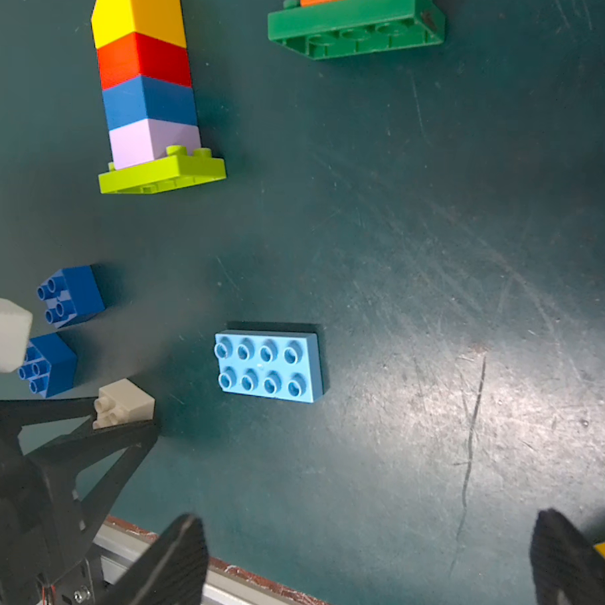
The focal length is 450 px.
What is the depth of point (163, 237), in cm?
27.6
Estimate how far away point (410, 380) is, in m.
0.209
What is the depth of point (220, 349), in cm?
25.0
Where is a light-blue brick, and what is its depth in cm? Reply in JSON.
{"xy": [269, 366], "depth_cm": 23.5}
